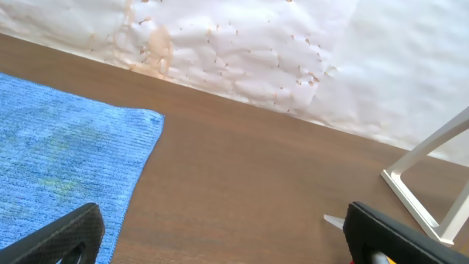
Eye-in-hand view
Operator: The cloth at pixel <45, 178> within 12 centimetres of the fingers' ends? (Y/N)
Robot: N.
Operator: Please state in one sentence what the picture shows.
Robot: The picture shows a brown surface with a blue cloth on the left, a white frame on the right, a white stained backdrop behind, and dark gripper fingers at the lower edge.
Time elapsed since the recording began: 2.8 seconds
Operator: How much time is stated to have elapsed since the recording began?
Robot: 2.8 seconds
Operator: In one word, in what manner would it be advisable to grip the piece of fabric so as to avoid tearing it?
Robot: Gently
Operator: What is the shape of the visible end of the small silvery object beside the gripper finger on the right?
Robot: It is narrow and tapers to a point.
